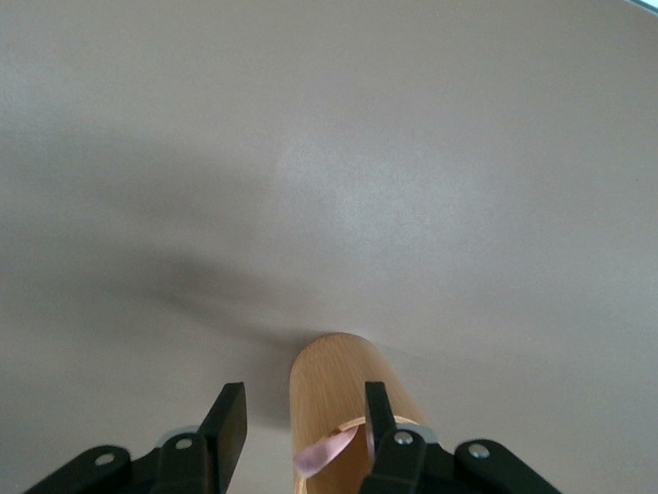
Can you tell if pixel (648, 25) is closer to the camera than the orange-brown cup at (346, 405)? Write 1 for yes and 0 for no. 0
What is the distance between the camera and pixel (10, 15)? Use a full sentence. Pixel (10, 15) has a depth from the camera of 270 mm.
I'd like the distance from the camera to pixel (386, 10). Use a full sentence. Seen from the camera, pixel (386, 10) lies at a depth of 295 mm.
